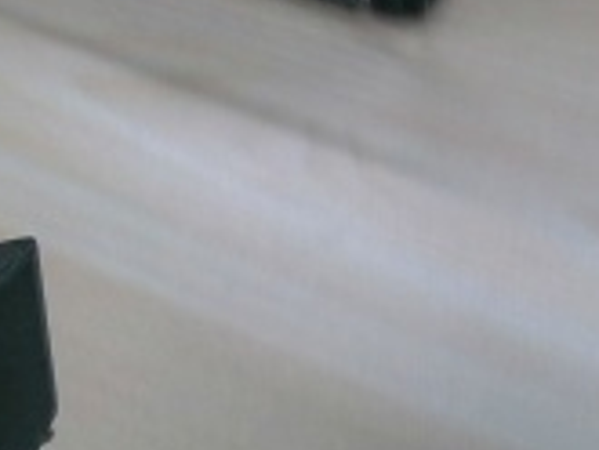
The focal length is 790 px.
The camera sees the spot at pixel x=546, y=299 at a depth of 21 centimeters.
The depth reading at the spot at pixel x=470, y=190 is 23 centimeters.
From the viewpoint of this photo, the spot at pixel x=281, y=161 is 25 centimeters away.
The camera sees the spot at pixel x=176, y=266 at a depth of 23 centimeters.
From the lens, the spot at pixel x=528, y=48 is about 26 centimeters away.
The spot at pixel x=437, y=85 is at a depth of 26 centimeters.
